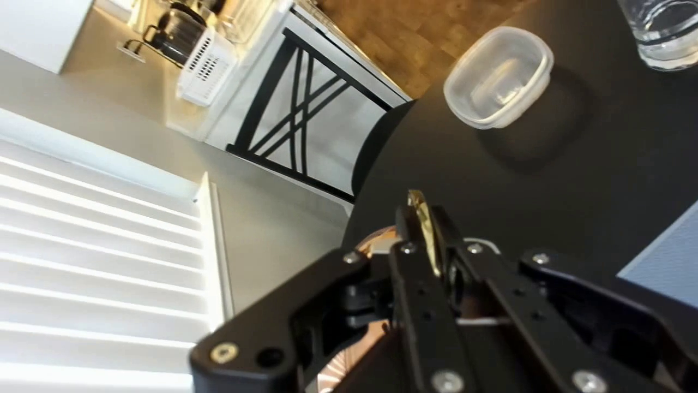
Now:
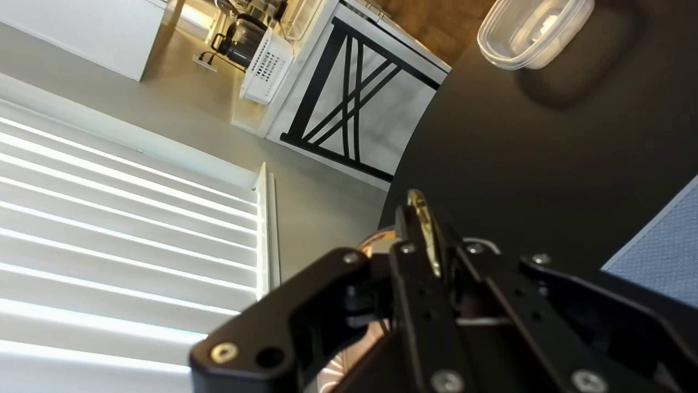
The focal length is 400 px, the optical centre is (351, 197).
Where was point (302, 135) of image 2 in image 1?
[248, 146]
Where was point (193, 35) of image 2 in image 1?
[113, 16]
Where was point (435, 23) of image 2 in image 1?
[373, 29]
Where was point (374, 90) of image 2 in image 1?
[323, 103]
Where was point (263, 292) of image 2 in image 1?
[214, 318]
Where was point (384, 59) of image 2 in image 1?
[333, 74]
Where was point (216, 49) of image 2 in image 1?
[147, 41]
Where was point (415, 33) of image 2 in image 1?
[352, 36]
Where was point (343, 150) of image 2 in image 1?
[291, 163]
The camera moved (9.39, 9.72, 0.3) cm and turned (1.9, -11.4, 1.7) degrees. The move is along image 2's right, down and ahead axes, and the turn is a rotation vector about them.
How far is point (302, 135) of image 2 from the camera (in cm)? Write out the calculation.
Same point in image 1: (248, 146)
Lens distortion: small
With the camera's turn undone = (248, 146) rotated by (-1.9, 11.4, -1.7) degrees = (329, 163)
Disparity in y = 163 - 135 = 28 px
Pixels from centre = 163 - 197 = -34 px
Depth = (focal length * move down - pixels from centre * move ahead) / disparity = (400 * 9.72 - (-34) * 0.3) / 28 = (3888 - (-10.2)) / 28 = 3898.2 / 28 = 139.2 cm
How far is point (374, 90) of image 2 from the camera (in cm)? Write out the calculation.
Same point in image 1: (323, 103)
Lens distortion: small
With the camera's turn undone = (323, 103) rotated by (-1.9, 11.4, -1.7) degrees = (400, 116)
Disparity in x = 400 - 374 = 26 px
Pixels from centre = 400 - 351 = 49 px
Depth = (focal length * move right - pixels from centre * move ahead) / disparity = (400 * 9.39 - 49 * 0.3) / 26 = (3756 - 14.7) / 26 = 3741.3 / 26 = 143.9 cm
